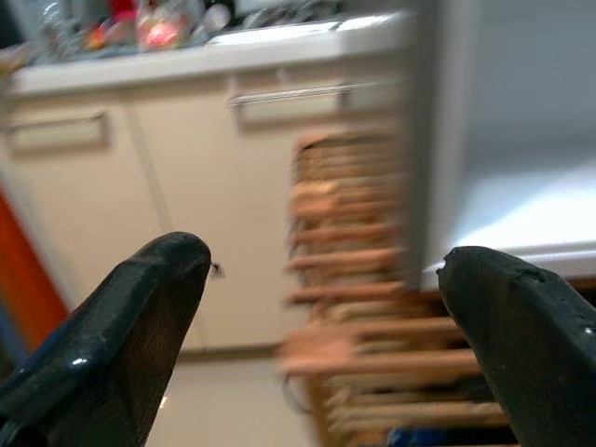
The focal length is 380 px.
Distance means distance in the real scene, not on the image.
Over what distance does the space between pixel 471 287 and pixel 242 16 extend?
3.055ft

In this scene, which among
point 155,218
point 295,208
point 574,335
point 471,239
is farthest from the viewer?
point 155,218

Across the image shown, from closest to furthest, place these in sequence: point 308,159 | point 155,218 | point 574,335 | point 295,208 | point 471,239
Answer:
1. point 574,335
2. point 471,239
3. point 295,208
4. point 308,159
5. point 155,218

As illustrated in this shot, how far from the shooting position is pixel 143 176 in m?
0.74

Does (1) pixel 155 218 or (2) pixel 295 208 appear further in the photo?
(1) pixel 155 218

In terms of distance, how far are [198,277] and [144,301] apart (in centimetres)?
3.1

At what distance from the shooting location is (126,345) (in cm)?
6.0

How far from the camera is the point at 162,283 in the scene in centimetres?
7.3

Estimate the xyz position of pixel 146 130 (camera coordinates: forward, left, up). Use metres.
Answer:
(0.686, 0.278, 0.161)

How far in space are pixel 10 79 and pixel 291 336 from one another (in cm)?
70.5

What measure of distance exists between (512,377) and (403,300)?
0.671 feet

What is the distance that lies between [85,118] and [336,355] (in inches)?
25.97

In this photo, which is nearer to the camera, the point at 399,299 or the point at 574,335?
the point at 574,335

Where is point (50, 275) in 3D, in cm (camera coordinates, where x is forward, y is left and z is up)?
(88.1, 58.4, -13.3)

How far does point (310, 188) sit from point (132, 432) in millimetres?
390

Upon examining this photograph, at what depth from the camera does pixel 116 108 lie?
2.189 ft

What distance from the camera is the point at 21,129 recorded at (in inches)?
27.38

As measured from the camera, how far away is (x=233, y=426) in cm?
84.5

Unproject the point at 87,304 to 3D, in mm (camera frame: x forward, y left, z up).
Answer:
(64, 36, -15)

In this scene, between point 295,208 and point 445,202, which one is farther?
point 295,208

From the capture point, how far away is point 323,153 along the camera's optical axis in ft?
1.94

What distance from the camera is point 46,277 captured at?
871 mm

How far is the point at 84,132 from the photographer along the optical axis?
693 mm
